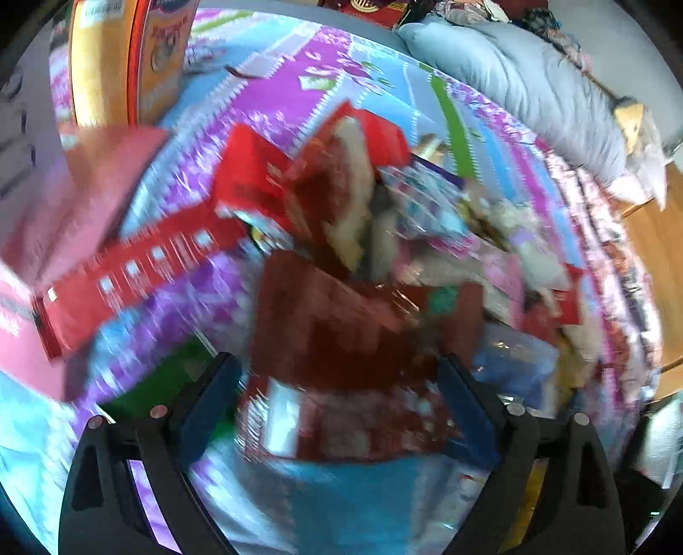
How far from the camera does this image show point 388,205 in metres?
0.146

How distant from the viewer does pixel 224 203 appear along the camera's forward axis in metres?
0.097

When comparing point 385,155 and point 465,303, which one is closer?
point 465,303

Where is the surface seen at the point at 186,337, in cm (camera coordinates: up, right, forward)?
(-2.4, -6.9, 10.2)

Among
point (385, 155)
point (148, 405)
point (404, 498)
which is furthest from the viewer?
point (385, 155)

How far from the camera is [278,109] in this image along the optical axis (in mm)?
185

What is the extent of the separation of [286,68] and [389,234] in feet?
0.832

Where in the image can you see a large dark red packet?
(354, 333)

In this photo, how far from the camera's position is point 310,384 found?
0.099 m

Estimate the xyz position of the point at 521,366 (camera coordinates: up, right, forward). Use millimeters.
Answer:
(-46, 102, 117)

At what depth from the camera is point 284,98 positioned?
19.6cm

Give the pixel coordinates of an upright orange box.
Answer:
[128,60]

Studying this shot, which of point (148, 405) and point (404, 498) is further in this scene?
point (404, 498)

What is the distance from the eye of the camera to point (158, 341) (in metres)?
0.094

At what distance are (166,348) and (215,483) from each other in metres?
0.065

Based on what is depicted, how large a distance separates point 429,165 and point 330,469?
22.0 cm

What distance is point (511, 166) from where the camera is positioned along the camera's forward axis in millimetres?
352

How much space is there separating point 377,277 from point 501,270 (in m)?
0.080

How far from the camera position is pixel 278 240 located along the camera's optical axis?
0.123 metres

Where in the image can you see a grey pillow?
(534,90)

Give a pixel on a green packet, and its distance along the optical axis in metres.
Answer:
(167, 380), 0.091 metres

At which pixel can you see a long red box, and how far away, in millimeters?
(141, 273), 93 millimeters
